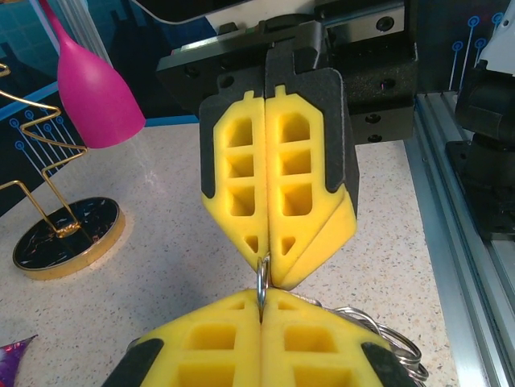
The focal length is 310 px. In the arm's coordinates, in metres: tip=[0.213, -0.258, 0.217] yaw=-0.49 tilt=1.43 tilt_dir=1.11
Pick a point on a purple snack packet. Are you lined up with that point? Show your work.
Purple snack packet: at (18, 347)
Where the gripper would land, going straight down: below the picture
Error right in the picture ≈ -0.290 m
Error up in the picture ≈ 0.110 m
Picture right, in the arm's axes = (cos(yaw), sin(yaw)) = (cos(-0.49), sin(-0.49)) = (0.882, -0.471)
Picture up, in the arm's axes = (-sin(yaw), cos(yaw)) = (0.471, 0.882)
Move = error right × picture right + error up × picture up = -0.290 × (0.882, -0.471) + 0.110 × (0.471, 0.882) = (-0.204, 0.234) m
Goal = tip + move = (0.213, -0.258) + (-0.204, 0.234) = (0.009, -0.024) m
Length of the move = √((-0.204)² + 0.234²) = 0.310 m
Lined up (within 0.02 m)? 0.310 ≥ 0.02, so no
